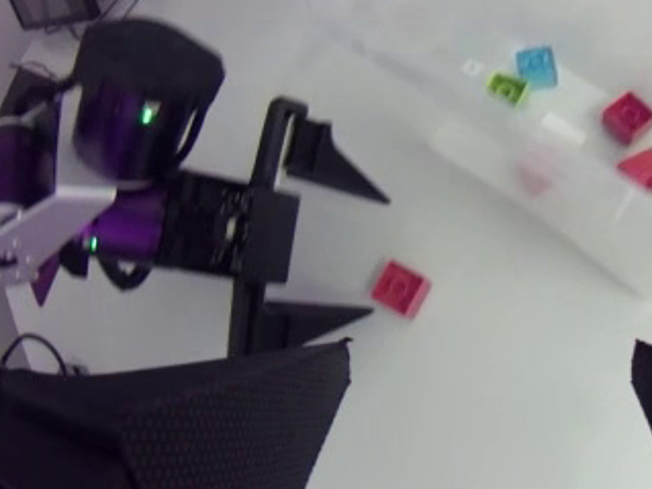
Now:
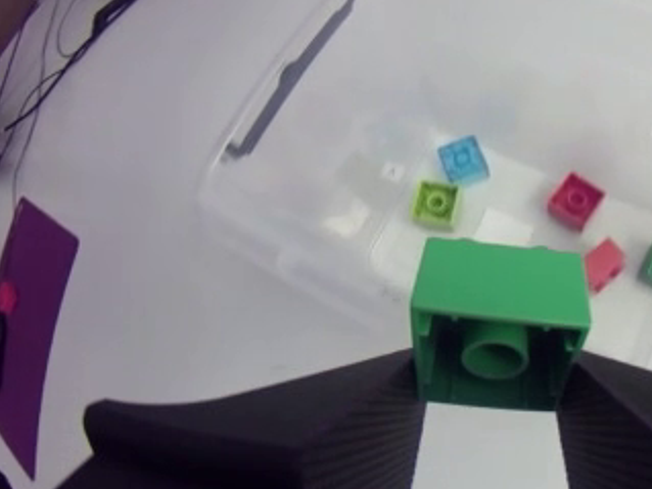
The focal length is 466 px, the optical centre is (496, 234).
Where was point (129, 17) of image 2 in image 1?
out of view
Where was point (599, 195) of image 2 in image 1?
[651, 115]
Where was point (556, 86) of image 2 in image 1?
[625, 1]
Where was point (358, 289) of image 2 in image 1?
[428, 65]
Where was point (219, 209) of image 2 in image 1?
[326, 11]
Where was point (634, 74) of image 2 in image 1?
out of view
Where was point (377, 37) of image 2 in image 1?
out of view
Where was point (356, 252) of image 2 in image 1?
[422, 126]
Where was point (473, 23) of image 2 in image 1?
out of view
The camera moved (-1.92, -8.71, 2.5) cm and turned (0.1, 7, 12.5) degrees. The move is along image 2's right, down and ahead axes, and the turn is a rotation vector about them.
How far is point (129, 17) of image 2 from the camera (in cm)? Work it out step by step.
Same point in image 1: out of view, so can't triangulate
Depth ≈ 51.4 cm
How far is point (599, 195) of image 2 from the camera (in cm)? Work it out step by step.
Same point in image 1: (651, 115)
Lens distortion: too large to triangulate
Depth ≈ 33.9 cm
